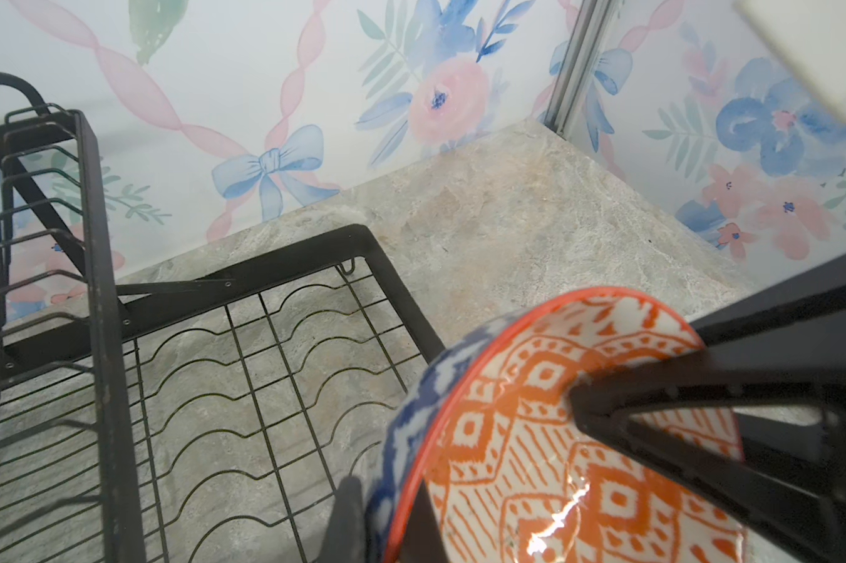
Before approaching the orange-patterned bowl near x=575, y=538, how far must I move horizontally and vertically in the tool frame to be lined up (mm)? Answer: Right 65 mm, down 51 mm.
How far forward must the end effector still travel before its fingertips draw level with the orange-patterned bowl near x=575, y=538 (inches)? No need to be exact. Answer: 1 in.
